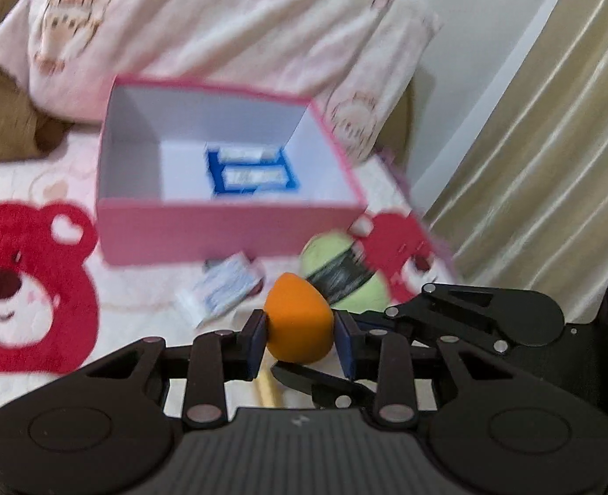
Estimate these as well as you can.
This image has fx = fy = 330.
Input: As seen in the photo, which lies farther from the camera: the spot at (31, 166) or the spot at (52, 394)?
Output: The spot at (31, 166)
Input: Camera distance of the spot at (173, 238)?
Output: Roughly 11.9 inches
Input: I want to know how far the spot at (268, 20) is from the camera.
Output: Roughly 15.3 inches
